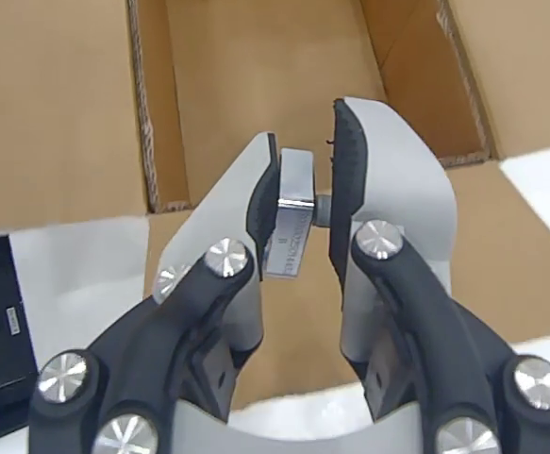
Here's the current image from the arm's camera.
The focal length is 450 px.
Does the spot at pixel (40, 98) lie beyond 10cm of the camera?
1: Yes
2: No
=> 1: Yes
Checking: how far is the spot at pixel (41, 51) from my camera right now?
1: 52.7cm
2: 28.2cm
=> 2: 28.2cm
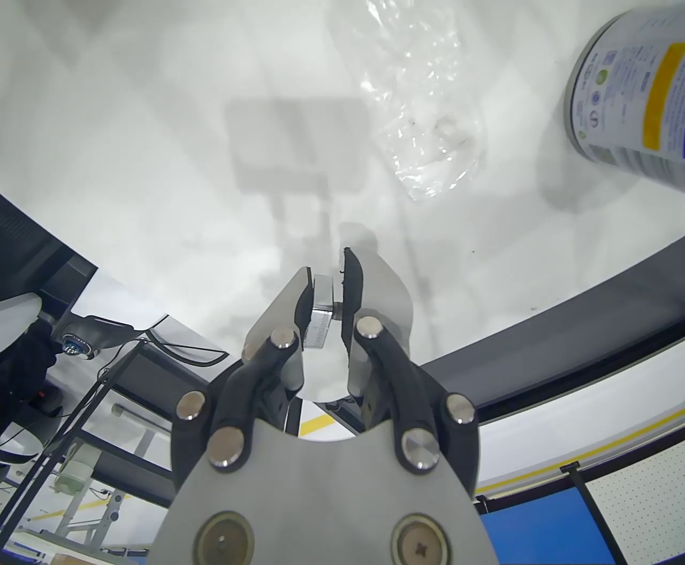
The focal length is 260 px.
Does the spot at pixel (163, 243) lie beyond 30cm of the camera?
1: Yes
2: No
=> 2: No
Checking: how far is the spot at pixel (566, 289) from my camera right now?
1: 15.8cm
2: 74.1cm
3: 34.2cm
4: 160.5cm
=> 1: 15.8cm
